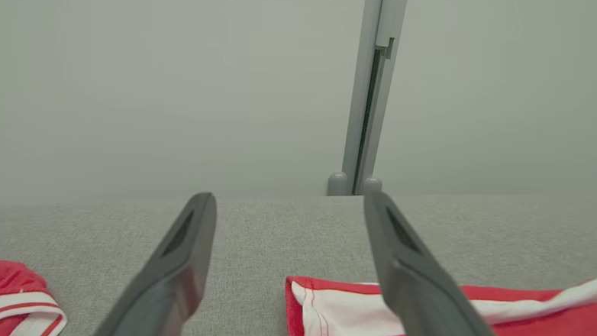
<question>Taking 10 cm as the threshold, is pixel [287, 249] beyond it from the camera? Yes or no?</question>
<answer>Yes.</answer>
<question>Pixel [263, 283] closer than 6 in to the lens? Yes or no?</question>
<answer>No.</answer>
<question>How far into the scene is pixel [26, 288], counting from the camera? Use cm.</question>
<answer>23.6 cm.</answer>
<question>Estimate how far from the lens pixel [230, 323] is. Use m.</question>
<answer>0.249 m.</answer>
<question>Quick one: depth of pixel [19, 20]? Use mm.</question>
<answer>565 mm.</answer>
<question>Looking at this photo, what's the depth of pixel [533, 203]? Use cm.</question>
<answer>44.8 cm.</answer>
